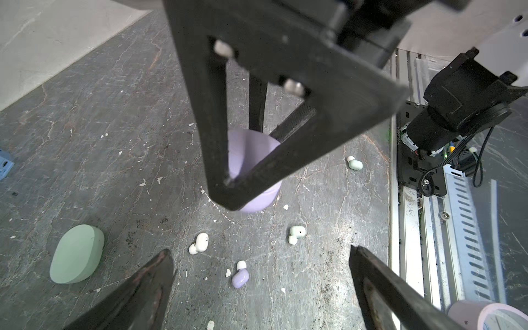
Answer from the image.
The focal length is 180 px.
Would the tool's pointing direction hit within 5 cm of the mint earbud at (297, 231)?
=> No
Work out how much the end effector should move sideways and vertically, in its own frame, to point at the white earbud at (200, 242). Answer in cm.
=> Left 8.0 cm, down 11.3 cm
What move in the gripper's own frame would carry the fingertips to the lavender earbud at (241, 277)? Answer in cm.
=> Left 2.6 cm, down 13.3 cm, forward 7.6 cm
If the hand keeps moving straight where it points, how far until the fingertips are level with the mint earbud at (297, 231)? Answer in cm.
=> About 11.9 cm
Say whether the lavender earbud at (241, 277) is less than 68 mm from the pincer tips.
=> No
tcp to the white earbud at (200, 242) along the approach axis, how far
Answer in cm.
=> About 10.6 cm
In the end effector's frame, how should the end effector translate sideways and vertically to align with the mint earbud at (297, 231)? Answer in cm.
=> Right 4.8 cm, down 11.0 cm
